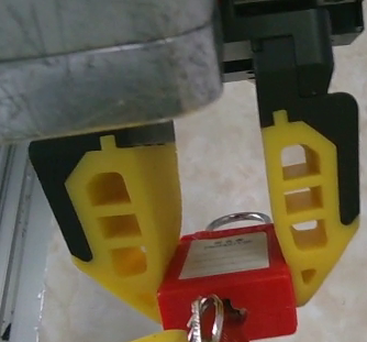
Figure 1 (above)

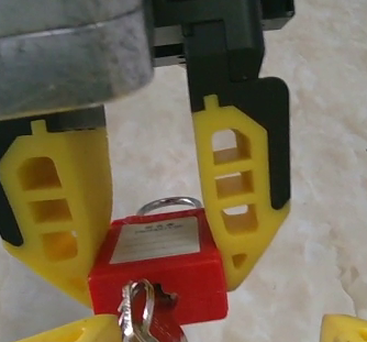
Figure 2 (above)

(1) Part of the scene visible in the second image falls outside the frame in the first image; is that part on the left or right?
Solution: right
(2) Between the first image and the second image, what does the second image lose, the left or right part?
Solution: left
